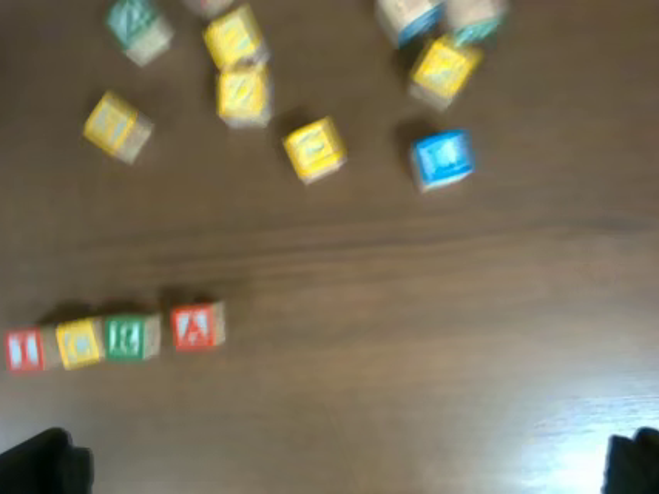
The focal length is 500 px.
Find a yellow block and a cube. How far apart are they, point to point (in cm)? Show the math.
Yellow block: pixel (449, 60), depth ~ 34.8 cm
Cube: pixel (442, 153), depth ~ 34.9 cm
Gap across the image ~ 6.5 cm
Depth gap = 34.9 - 34.8 = 0.1 cm
Total distance = sqrt(gap across the image**2 + depth gap**2) = sqrt(6.5**2 + 0.1**2) = 6.5 cm
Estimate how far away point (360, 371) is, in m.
0.388
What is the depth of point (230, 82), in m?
0.362
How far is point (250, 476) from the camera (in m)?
0.398
